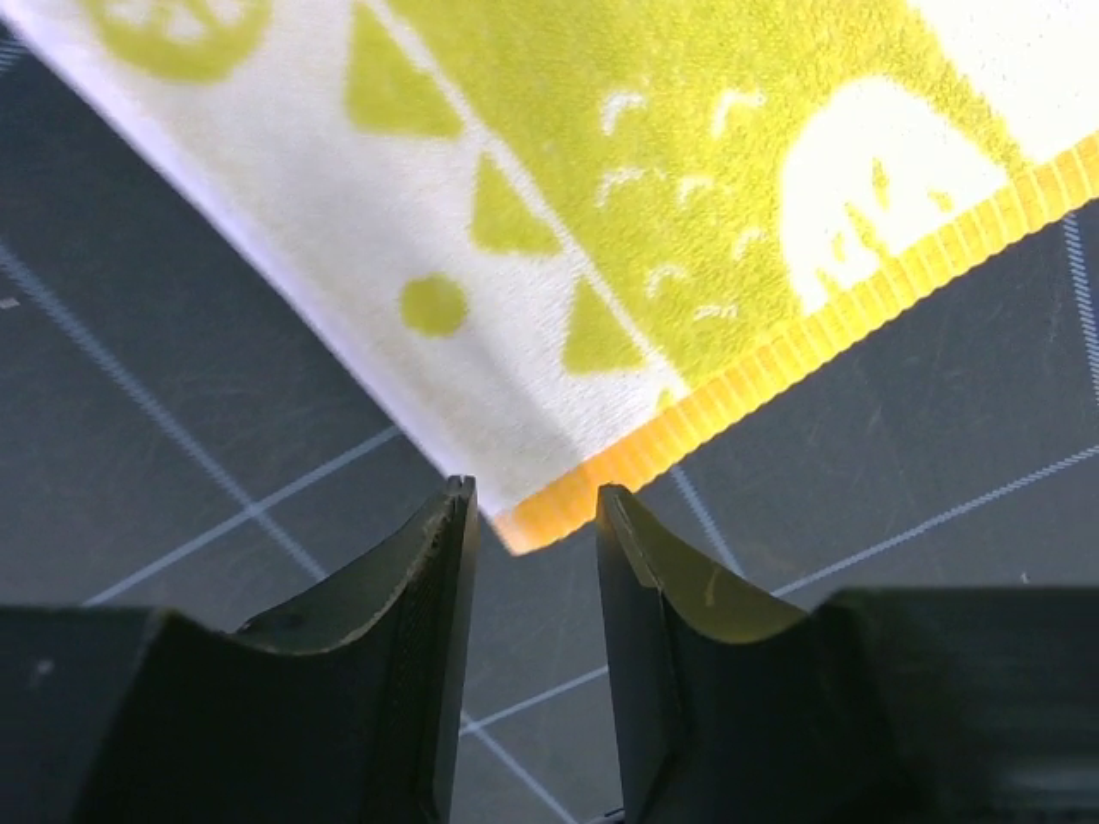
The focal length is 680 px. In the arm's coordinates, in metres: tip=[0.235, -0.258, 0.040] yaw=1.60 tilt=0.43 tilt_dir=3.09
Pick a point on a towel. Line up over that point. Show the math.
Towel: at (574, 227)
Spot straight below the gripper: (533, 457)
Offset right in the picture ≈ 0.009 m
Offset up in the picture ≈ 0.056 m
Picture right, in the arm's axes = (cos(yaw), sin(yaw)) = (cos(1.60), sin(1.60)) = (-0.029, 1.000)
Picture up, in the arm's axes = (-sin(yaw), cos(yaw)) = (-1.000, -0.029)
Move = offset right × picture right + offset up × picture up = 0.009 × (-0.029, 1.000) + 0.056 × (-1.000, -0.029) = (-0.056, 0.007) m
New position = tip + move = (0.235, -0.258) + (-0.056, 0.007) = (0.179, -0.251) m
Length of the move = √((-0.056)² + 0.007²) = 0.056 m
Already lined up (within 0.02 m)? 0.056 ≥ 0.02, so no
